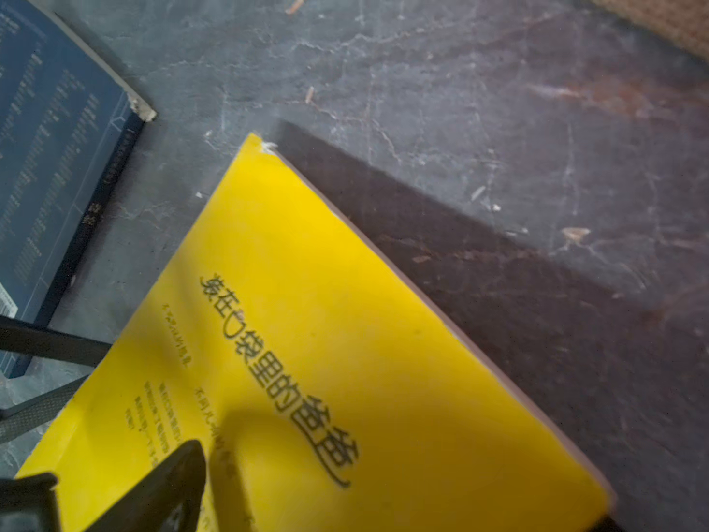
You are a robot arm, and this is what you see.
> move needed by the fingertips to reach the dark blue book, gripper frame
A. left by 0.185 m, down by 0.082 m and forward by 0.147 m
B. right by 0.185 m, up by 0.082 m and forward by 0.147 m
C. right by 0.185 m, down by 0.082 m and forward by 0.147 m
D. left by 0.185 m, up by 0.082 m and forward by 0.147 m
D.
